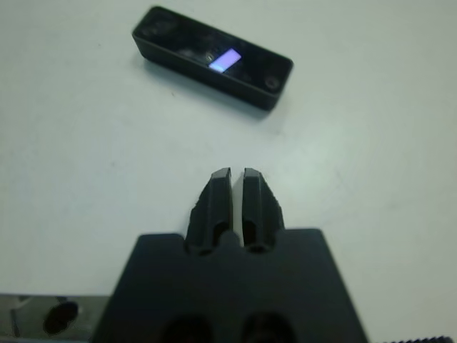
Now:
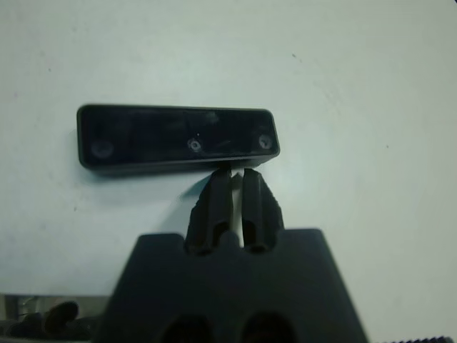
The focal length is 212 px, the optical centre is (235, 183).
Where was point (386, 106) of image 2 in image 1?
out of view
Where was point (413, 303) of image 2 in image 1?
[444, 55]
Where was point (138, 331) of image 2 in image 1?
on the gripper
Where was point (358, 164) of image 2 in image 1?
out of view
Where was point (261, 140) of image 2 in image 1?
moved
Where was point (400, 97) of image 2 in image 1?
out of view
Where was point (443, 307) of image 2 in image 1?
out of view
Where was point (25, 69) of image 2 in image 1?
out of view
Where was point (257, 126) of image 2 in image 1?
moved
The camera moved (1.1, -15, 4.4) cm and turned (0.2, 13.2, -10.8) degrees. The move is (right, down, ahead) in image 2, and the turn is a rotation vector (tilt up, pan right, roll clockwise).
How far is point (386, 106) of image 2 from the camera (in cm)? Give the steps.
In image 1: out of view, so can't triangulate
Estimated depth: about 17.4 cm
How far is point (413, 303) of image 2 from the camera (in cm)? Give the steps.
In image 1: (444, 55)
Lens distortion: too large to triangulate
Estimated depth: about 14.1 cm
